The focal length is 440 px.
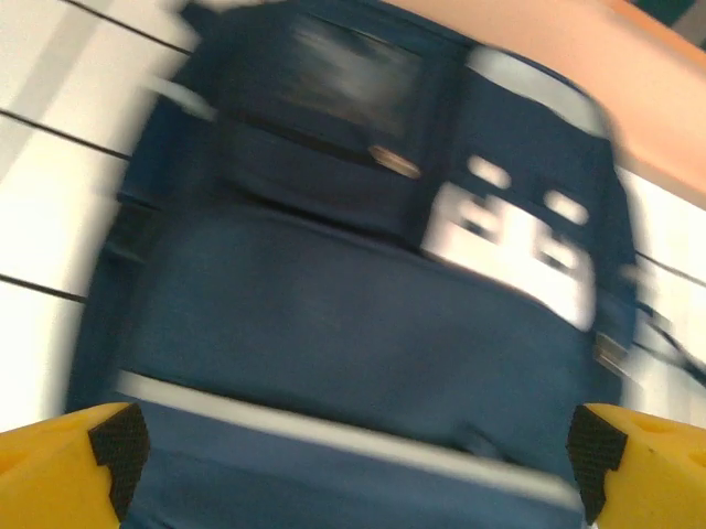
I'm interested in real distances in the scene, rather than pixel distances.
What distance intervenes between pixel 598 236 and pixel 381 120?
0.168m

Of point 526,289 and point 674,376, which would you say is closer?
point 526,289

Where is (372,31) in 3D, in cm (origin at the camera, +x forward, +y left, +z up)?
(31.1, -1.5, 16.9)

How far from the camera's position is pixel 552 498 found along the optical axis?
8.94 inches

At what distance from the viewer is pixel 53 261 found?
26.9cm

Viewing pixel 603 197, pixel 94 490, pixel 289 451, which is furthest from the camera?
pixel 603 197

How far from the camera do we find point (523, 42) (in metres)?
0.399

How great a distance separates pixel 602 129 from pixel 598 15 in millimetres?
118

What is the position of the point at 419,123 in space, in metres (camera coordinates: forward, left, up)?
(0.290, -0.046, 0.095)

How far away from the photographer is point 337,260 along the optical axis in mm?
235

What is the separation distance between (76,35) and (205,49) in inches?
3.84

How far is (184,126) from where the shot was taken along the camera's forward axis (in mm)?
275

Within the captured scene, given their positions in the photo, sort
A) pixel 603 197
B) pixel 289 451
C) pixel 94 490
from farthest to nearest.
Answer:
pixel 603 197 → pixel 289 451 → pixel 94 490

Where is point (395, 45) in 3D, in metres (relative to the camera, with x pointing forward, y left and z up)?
(0.311, -0.032, 0.159)

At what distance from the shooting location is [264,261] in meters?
0.222

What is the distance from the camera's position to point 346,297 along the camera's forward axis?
231mm

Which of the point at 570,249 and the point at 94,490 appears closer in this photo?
the point at 94,490

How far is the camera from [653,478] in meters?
0.070

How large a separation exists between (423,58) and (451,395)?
0.755 ft

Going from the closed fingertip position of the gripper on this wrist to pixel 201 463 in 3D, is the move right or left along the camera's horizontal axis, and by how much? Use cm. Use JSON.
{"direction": "left", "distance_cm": 7.0}

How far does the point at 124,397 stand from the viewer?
20.0 cm

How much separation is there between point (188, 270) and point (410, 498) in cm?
15.8

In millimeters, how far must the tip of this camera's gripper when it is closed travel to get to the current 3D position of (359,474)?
136

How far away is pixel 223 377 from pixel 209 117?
0.529ft

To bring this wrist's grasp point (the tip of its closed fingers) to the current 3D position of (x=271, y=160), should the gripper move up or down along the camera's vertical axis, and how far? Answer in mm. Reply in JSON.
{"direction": "up", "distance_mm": 96}

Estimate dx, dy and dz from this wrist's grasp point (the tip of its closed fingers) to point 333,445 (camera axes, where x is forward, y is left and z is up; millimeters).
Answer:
(120, 10, -54)
